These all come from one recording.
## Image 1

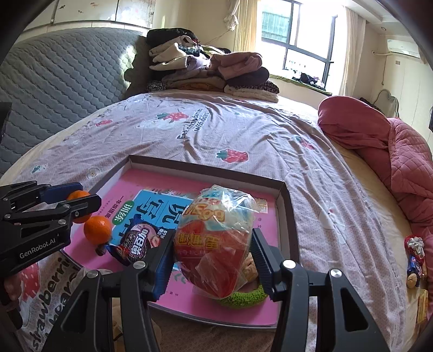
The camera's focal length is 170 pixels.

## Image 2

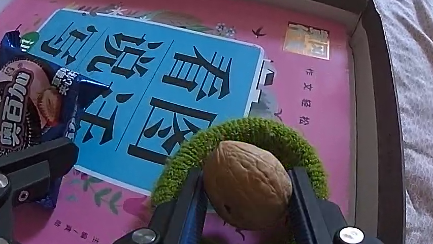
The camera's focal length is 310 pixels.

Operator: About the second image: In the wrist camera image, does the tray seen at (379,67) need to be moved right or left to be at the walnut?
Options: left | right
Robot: left
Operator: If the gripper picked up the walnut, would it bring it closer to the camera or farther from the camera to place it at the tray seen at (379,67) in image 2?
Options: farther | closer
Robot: farther
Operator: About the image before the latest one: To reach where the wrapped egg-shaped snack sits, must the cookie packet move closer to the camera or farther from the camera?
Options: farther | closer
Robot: closer
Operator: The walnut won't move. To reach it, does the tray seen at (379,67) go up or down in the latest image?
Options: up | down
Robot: down
